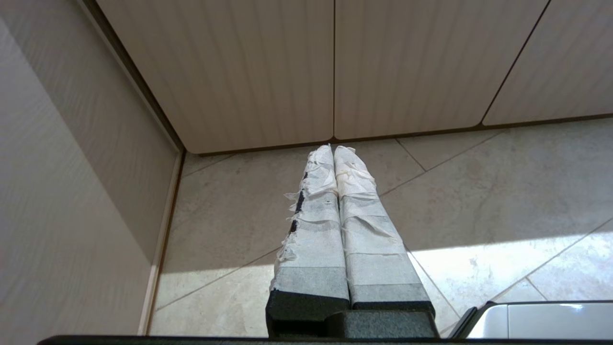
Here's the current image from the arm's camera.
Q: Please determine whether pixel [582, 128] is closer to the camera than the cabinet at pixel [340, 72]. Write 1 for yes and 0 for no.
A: 0
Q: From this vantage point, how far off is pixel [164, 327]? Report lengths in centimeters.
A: Close to 68.6 cm.
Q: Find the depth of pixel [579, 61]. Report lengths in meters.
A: Pixel [579, 61] sits about 0.722 m away.
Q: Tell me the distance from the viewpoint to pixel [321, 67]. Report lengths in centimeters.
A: Approximately 68.4 cm.
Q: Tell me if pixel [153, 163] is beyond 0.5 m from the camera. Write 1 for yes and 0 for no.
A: 1
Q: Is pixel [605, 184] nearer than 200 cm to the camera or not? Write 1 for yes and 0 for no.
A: 1
